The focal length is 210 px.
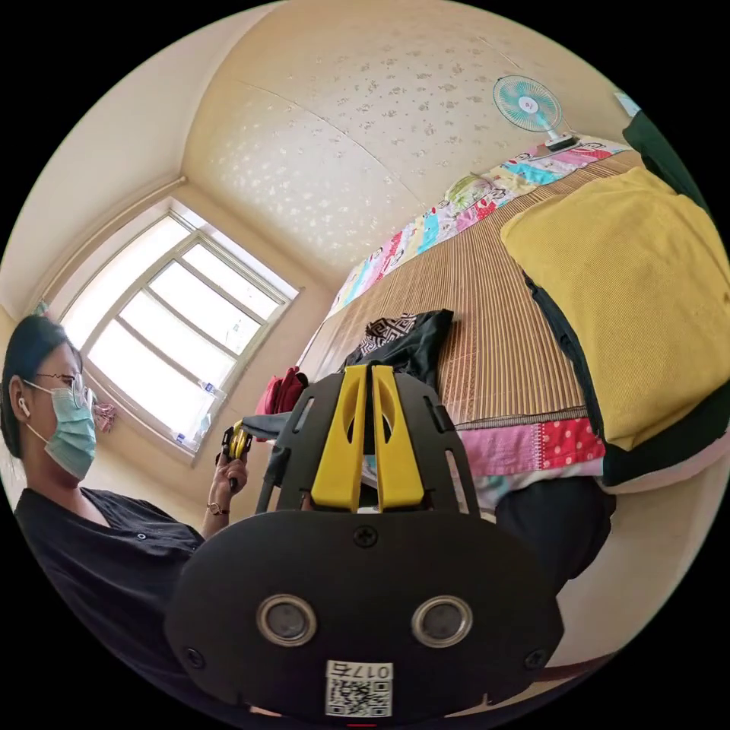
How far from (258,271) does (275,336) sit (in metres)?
0.823

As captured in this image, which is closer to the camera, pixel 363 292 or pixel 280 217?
pixel 363 292

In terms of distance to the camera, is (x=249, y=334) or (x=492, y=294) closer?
(x=492, y=294)

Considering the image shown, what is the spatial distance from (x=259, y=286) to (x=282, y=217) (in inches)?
30.03

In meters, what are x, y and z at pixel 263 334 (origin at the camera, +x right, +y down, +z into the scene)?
(-0.942, -0.371, 1.859)

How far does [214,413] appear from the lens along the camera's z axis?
1478 millimetres

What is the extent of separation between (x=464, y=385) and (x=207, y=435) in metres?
1.831

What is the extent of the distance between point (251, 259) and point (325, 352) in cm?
163.1

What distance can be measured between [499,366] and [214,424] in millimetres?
1874

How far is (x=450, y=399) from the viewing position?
0.366 metres

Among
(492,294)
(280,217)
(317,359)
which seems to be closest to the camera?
(492,294)

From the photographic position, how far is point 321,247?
1885 mm

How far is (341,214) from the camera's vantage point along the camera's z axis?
5.076 feet

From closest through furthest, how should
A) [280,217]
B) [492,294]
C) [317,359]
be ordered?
[492,294]
[317,359]
[280,217]

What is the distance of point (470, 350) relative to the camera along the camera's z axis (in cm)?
39.4

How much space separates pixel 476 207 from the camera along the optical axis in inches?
30.03

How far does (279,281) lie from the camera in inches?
80.19

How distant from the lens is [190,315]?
1.578 metres

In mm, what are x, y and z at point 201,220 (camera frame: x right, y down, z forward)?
(-1752, -1649, 1530)

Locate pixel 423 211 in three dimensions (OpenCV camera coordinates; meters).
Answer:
(0.455, -1.243, 1.332)

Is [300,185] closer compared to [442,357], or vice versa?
[442,357]

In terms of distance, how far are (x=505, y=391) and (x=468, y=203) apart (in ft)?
3.748

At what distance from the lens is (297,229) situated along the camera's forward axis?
5.797ft
